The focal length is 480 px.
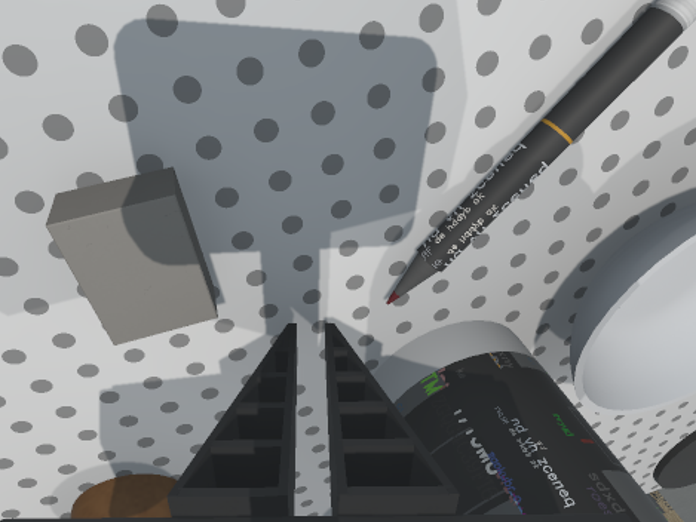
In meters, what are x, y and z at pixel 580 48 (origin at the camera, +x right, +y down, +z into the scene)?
(0.056, -0.052, 0.123)

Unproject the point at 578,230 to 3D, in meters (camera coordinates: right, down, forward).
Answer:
(0.074, -0.010, 0.164)

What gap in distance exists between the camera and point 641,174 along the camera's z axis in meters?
0.157

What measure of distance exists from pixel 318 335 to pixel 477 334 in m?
0.055

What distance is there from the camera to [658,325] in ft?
0.675

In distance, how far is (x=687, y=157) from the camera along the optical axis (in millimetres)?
159

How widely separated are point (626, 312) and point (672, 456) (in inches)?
7.02

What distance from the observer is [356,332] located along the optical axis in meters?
0.161

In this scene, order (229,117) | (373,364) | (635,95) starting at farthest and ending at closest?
(373,364), (635,95), (229,117)

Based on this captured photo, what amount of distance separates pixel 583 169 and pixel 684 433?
241 millimetres

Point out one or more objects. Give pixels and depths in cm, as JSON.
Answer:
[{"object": "block", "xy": [134, 254], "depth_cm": 10.1}, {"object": "pen", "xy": [566, 122], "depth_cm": 12.4}]

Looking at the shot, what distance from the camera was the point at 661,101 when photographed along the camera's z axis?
0.464 feet

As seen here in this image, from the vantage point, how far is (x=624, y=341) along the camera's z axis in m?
0.204

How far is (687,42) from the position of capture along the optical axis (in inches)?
5.19

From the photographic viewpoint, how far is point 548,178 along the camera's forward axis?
14.6cm

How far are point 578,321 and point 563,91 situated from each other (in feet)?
0.250

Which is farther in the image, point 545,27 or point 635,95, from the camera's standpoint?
point 635,95
